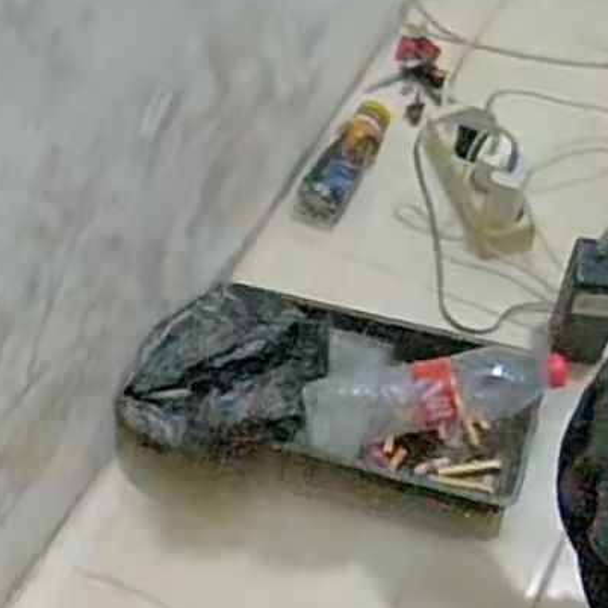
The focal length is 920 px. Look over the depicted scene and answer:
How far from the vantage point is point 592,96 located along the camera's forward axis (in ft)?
3.751

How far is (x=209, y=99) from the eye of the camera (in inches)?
32.75

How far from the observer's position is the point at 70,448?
83.4 centimetres

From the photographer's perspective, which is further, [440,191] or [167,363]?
[440,191]

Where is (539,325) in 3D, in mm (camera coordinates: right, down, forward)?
(236, 22, 915)

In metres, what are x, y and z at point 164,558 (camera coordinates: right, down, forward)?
(-0.130, 0.237, 0.846)

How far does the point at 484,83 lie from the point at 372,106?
0.162m

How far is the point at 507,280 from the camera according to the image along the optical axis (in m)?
0.959

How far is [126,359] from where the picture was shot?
0.857m

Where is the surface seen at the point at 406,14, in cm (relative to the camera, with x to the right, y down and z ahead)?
(12.6, -35.3, 116.4)

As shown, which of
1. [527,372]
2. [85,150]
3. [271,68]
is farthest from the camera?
[271,68]

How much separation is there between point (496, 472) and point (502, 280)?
22.7cm

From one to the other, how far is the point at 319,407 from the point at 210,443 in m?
0.101

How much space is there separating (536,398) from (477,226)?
0.235m

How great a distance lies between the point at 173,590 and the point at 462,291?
41.9 centimetres

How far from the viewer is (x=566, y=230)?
1.076 metres

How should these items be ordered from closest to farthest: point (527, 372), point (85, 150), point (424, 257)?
1. point (85, 150)
2. point (527, 372)
3. point (424, 257)

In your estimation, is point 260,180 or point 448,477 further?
point 260,180

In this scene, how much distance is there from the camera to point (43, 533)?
822mm

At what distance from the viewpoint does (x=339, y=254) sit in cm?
99.9

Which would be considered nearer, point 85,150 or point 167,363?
point 85,150

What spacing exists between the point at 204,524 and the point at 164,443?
0.119m

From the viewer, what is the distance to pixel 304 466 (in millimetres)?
809
